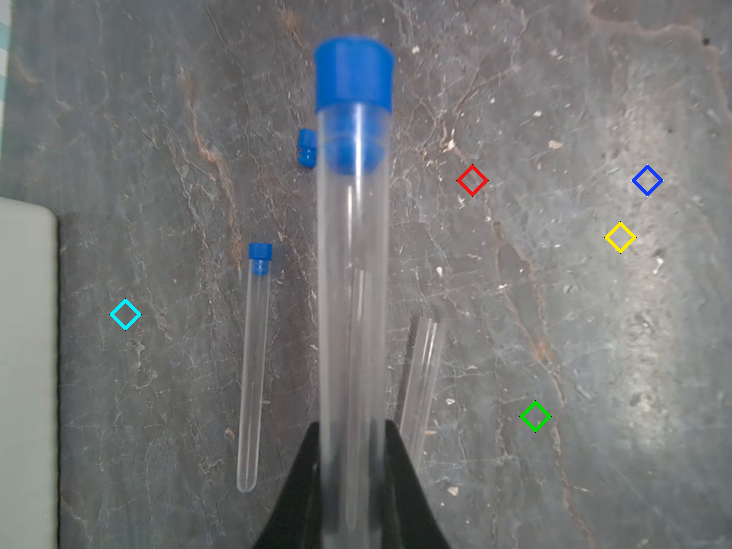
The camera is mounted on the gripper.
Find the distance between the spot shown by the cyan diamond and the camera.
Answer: 25.8 centimetres
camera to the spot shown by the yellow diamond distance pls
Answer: 16.2 centimetres
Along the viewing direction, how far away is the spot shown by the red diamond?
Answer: 18.2 centimetres
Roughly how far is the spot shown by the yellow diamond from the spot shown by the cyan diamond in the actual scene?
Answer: 35.6 centimetres
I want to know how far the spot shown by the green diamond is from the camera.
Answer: 17.0 centimetres
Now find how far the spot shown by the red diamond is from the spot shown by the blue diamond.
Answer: 8.2 centimetres
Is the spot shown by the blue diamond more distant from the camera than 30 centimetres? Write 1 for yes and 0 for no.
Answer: 0
